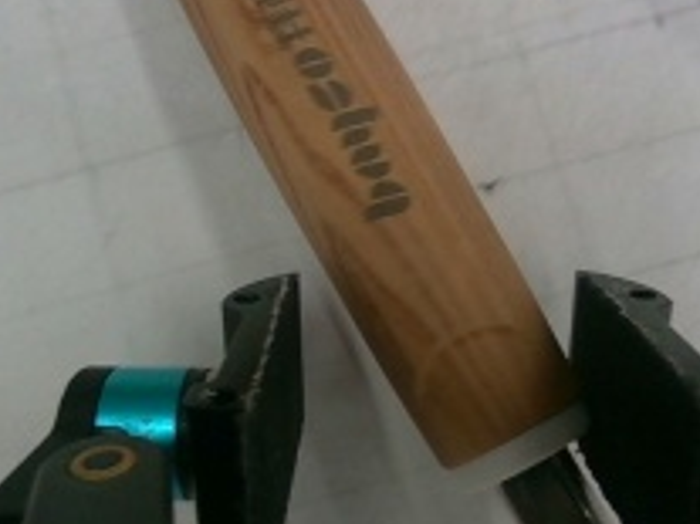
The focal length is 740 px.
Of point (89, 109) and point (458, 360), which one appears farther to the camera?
point (89, 109)

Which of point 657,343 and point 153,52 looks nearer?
point 657,343

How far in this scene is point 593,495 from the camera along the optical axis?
0.284ft

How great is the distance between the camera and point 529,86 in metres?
0.119

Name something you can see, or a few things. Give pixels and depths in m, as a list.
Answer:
- wooden handle [373,184]: 0.089 m

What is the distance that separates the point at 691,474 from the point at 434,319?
0.106ft

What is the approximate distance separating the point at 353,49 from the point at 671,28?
0.204 feet

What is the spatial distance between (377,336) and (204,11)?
54 millimetres

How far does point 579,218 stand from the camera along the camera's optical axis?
0.380 feet

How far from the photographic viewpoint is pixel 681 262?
0.115 m

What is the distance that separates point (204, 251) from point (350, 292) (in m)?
0.035

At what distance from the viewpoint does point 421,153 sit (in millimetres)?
87

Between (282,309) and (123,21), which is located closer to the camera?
(282,309)

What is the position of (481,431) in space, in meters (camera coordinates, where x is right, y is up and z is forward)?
(0.015, -0.019, 0.081)

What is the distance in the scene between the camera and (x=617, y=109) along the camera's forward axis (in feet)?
0.389

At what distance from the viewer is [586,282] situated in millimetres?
87

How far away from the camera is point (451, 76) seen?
0.390 feet

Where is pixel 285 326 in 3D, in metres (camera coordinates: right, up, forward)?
(-0.007, -0.008, 0.085)
